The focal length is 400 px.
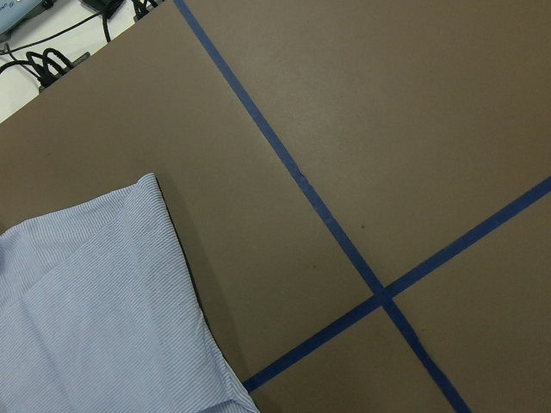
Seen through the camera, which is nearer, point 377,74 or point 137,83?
point 377,74

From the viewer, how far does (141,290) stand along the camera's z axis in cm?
37.2

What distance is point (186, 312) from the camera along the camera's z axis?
1.139ft

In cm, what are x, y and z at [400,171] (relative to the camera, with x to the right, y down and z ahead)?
(11.0, -3.0, 35.1)

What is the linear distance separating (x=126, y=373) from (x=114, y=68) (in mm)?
326

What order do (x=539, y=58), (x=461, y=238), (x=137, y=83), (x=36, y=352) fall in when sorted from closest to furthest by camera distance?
(x=461, y=238), (x=539, y=58), (x=36, y=352), (x=137, y=83)

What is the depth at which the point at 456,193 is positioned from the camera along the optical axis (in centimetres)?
33.7

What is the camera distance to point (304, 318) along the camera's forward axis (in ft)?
1.11

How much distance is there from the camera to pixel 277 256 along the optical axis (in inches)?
14.07

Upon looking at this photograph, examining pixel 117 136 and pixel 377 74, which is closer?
pixel 377 74

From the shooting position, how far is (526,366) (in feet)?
0.97

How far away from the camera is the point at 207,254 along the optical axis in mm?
373

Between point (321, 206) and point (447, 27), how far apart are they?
20.8 centimetres

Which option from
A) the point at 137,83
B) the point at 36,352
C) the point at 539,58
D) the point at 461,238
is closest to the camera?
the point at 461,238

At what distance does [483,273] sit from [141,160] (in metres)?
0.34

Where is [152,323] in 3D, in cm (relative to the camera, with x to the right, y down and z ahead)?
(-11.1, 10.6, 35.8)

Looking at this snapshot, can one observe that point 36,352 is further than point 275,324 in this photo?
Yes

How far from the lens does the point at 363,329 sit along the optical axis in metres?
0.33

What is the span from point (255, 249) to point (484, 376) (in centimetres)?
20.8

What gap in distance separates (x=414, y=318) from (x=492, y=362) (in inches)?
2.45

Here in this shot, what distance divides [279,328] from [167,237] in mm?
132

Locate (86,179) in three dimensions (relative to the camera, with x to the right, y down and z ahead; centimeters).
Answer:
(-20.3, -2.8, 42.5)

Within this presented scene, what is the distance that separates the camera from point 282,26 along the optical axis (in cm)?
41.7
